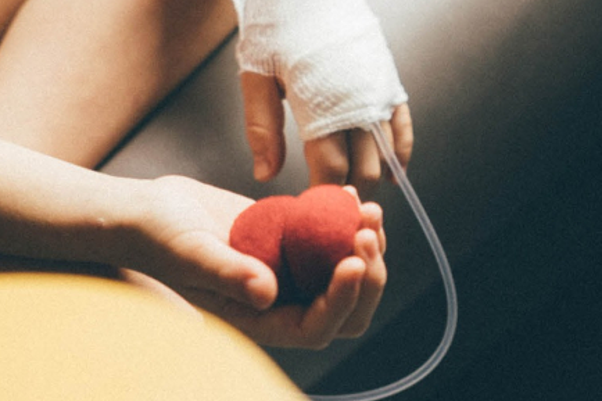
the red heart shaped plush width estimate = 6.0 cm
distance camera to the white gauze wrap = 97.8 cm
real distance the white gauze wrap at pixel (314, 35) to the red heart shaped plush at pixel (300, 237) = 14.1 cm
